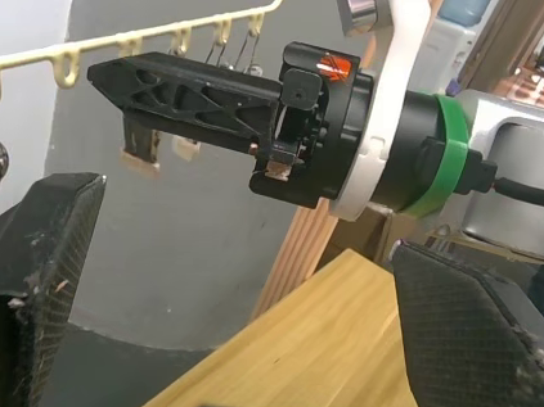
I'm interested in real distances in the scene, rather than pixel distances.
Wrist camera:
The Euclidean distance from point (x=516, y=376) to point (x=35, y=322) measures 0.062 meters.
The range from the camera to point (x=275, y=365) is 0.426 meters.
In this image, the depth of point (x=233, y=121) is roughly 0.174 meters.
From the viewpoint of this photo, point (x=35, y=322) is 0.059 meters away.
